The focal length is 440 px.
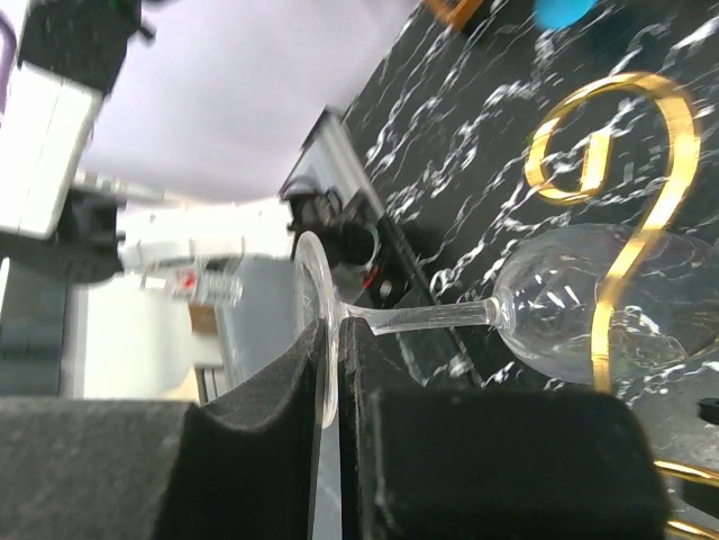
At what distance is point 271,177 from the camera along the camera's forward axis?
88.8cm

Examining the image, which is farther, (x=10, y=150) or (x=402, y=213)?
(x=402, y=213)

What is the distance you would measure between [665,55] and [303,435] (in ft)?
1.483

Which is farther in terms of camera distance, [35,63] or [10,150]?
[10,150]

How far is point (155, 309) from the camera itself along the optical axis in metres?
1.918

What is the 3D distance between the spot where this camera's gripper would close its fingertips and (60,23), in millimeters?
289

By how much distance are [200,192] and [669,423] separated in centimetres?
80.9

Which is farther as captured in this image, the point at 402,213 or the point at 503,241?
the point at 402,213

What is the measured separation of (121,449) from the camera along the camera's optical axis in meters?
0.030

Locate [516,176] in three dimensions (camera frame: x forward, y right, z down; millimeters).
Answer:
(475, 168, -106)

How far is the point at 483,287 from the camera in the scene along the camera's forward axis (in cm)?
48.9

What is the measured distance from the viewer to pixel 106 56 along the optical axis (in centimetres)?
30.7

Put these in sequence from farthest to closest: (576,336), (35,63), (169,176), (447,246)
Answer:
(169,176) → (447,246) → (35,63) → (576,336)

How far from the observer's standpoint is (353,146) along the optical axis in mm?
729

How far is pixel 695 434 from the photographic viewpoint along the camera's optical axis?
32.3cm

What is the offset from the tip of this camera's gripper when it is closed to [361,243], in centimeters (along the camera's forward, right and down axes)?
(45.2, 0.9, -5.8)

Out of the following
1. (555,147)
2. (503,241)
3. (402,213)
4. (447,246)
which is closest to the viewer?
(555,147)

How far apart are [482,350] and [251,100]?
22.13 inches

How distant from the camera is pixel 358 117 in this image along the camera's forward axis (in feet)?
2.394

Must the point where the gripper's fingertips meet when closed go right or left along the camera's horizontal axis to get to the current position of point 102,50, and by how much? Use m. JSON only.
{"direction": "left", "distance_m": 0.170}

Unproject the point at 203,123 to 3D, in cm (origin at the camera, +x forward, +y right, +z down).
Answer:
(75.2, -26.8, -25.8)

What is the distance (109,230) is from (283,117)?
16.43 inches

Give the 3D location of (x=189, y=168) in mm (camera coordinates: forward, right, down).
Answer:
(812, -316, -195)

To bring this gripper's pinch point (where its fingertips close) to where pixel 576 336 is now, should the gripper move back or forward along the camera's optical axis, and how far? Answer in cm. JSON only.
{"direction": "forward", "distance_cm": 2.0}

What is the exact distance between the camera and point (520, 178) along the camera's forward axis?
0.471m

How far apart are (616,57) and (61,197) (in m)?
0.530

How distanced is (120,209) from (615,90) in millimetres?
517
